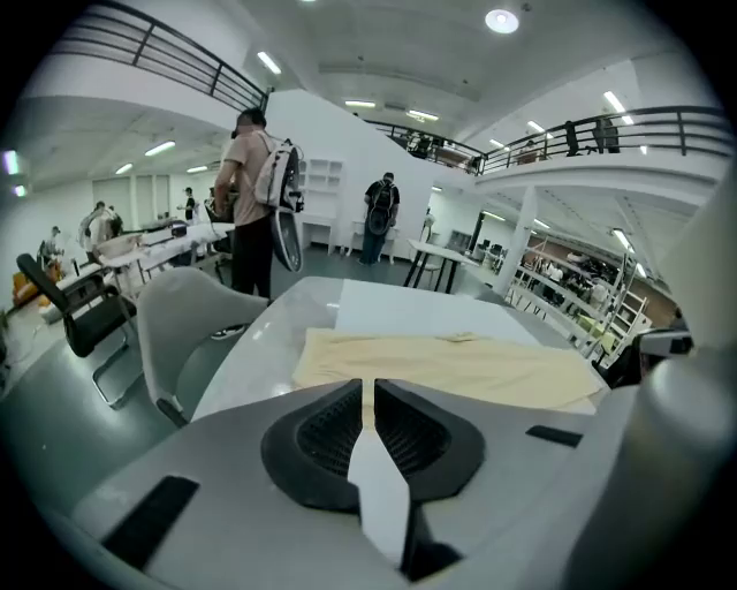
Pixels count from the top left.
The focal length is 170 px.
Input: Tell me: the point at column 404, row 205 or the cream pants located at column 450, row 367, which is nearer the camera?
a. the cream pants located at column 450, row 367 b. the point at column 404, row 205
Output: a. the cream pants located at column 450, row 367
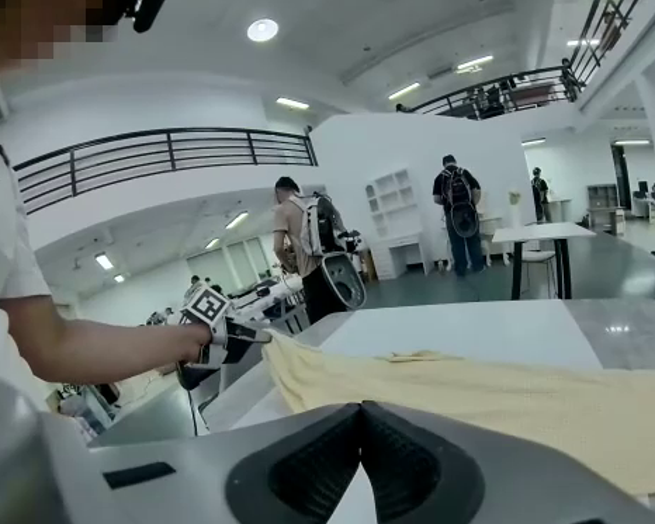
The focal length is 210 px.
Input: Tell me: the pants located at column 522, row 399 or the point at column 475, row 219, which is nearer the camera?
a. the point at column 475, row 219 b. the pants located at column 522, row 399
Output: b. the pants located at column 522, row 399
